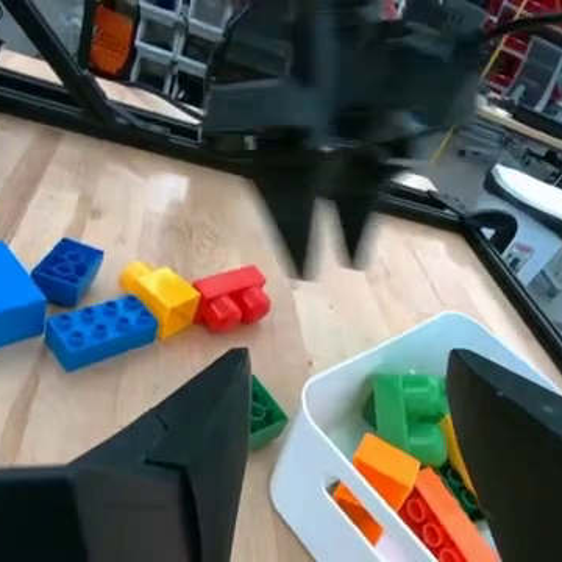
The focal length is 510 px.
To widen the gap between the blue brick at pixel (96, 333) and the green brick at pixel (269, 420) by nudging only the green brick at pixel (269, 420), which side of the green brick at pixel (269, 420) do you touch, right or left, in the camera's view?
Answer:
Left
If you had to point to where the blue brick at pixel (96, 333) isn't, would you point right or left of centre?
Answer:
Right
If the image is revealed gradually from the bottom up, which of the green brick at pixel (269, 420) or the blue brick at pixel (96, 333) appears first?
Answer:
The green brick
